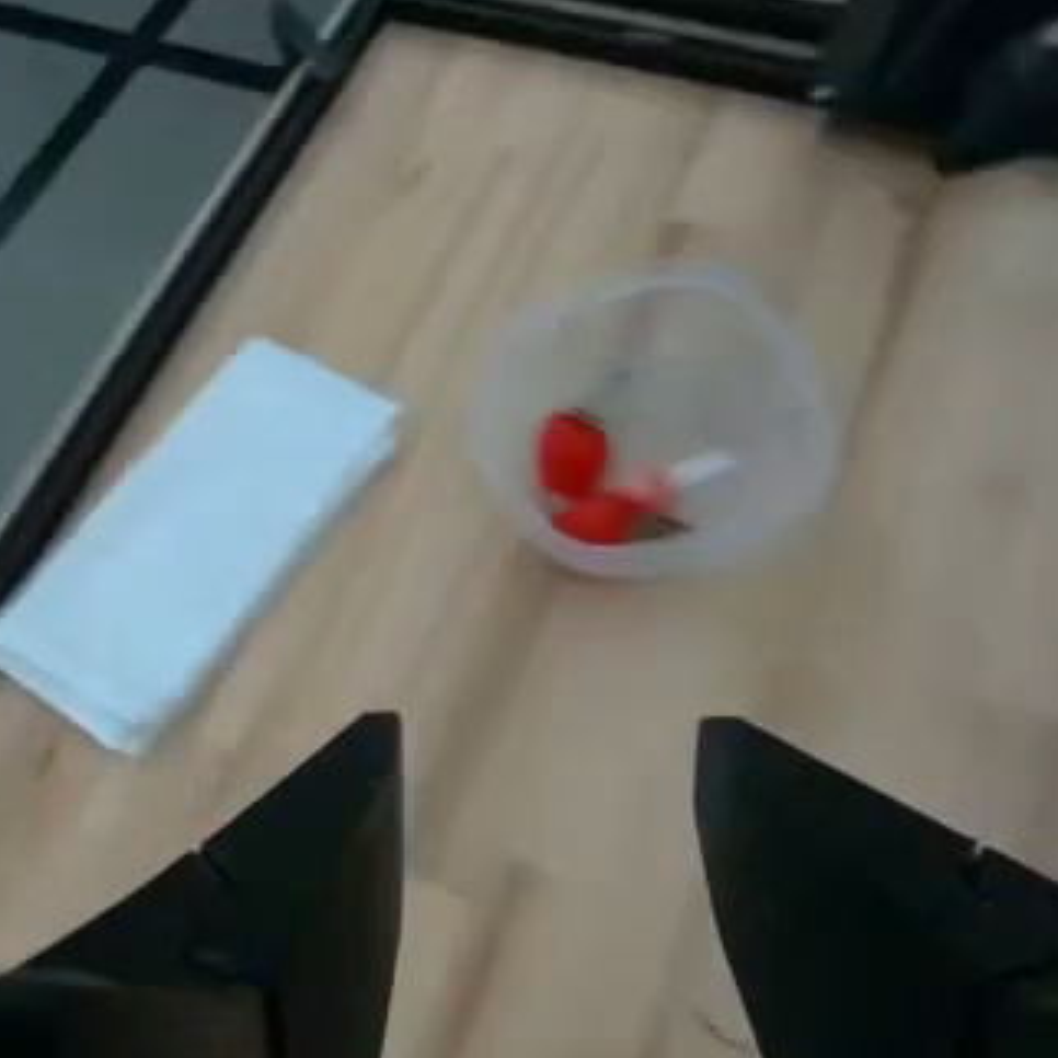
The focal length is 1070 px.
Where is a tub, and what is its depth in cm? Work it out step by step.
Pixel: (662, 418)
Edge pixels: (485, 477), (815, 378)
Span in the image = sqrt((815 - 485)**2 + (477 - 378)**2) = 345 px
Actual span ~ 19.0 cm
Distance from the camera = focal length * actual span / span in the image = 1070 * 19.0 / 345 = 58.9 cm
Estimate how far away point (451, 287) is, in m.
0.639
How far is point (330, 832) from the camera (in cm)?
7.8
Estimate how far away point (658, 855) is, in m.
0.487
